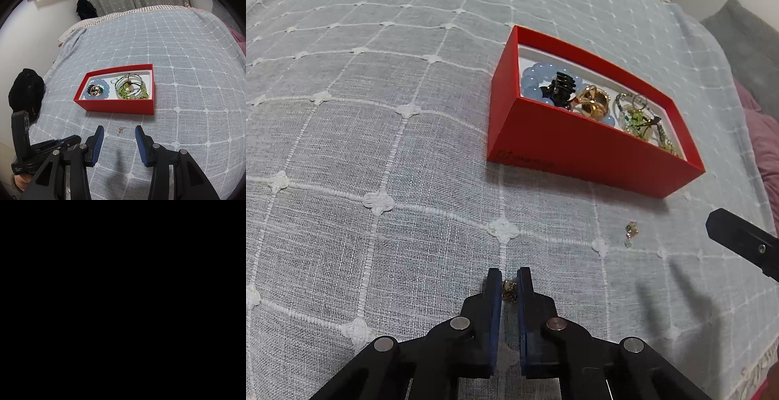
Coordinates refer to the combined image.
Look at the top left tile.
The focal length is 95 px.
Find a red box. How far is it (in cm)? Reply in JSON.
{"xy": [117, 106], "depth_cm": 18.5}
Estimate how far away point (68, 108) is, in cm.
28.0
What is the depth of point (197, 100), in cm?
15.9
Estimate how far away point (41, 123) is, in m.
0.310
